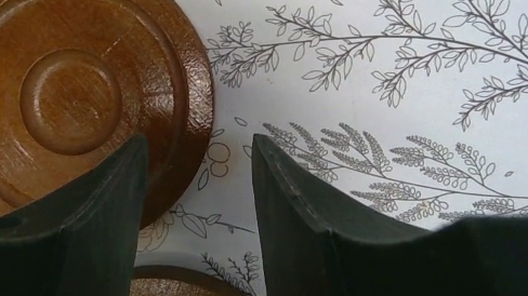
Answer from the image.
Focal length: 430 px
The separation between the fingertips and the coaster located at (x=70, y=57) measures 6.0 centimetres.
